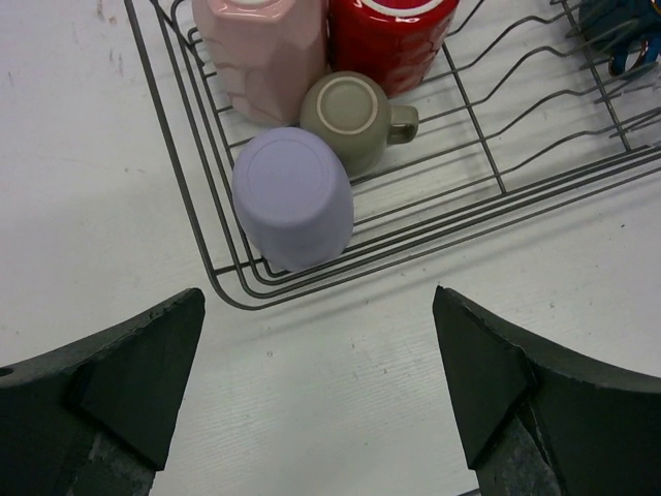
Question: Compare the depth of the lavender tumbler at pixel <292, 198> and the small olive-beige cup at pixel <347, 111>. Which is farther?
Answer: The small olive-beige cup

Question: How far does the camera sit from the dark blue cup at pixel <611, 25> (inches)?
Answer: ~12 inches

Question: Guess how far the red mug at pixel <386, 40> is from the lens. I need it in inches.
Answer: ~10 inches

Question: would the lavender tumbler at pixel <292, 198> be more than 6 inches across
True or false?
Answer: False

